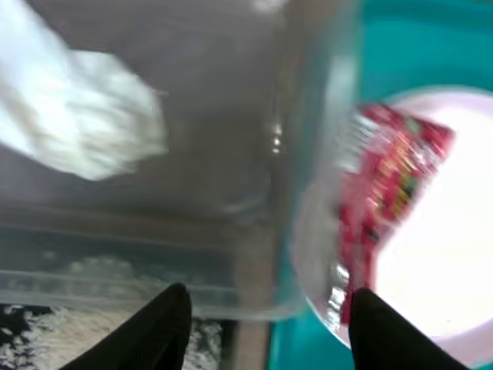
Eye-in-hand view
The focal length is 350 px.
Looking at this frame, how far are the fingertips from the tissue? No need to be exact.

0.17 metres

